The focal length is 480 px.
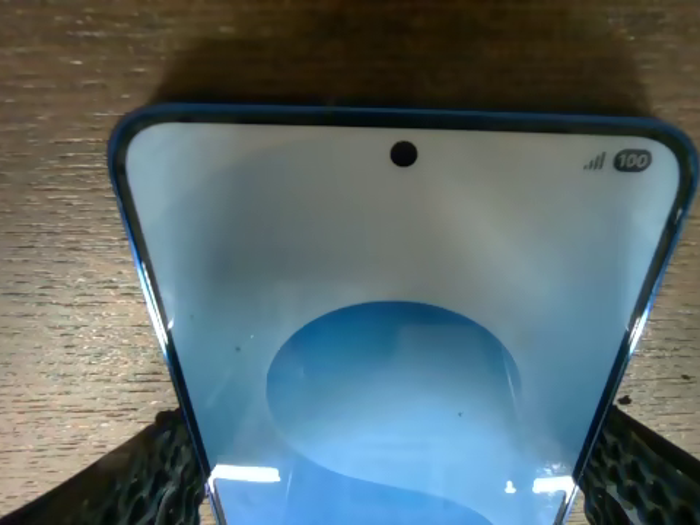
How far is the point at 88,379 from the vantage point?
9.7 centimetres

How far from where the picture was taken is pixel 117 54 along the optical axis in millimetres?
65

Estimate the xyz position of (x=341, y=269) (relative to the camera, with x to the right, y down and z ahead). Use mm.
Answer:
(-1, 1, 64)

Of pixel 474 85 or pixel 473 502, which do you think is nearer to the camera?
pixel 474 85

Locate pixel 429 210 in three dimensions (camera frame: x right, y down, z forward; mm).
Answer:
(10, -7, 59)

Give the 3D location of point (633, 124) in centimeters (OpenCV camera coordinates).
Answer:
(3.7, -1.8, 5.7)

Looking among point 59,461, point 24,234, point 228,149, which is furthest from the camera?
point 59,461

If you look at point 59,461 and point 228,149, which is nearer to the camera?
point 228,149

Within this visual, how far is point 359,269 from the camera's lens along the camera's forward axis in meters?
0.06

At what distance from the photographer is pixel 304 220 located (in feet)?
0.20

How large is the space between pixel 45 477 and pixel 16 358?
3.8 cm

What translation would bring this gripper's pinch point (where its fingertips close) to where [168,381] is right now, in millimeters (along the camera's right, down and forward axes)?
(-44, -11, 1)

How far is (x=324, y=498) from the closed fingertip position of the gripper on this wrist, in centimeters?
1.8

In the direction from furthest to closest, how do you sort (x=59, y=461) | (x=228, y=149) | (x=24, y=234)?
(x=59, y=461), (x=24, y=234), (x=228, y=149)

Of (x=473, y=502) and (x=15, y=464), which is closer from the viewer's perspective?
(x=473, y=502)

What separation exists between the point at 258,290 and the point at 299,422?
0.085 feet

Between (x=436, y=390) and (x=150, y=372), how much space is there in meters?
0.06

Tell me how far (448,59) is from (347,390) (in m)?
0.05

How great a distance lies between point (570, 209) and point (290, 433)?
0.06 metres

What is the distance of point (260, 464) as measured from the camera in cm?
8.6

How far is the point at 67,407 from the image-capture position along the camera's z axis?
0.335 ft

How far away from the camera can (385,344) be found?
70mm

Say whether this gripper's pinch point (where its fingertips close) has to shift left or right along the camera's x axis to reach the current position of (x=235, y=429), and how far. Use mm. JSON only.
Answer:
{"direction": "left", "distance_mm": 28}

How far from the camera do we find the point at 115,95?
0.222 ft

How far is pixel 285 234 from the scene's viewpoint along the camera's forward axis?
6.3cm
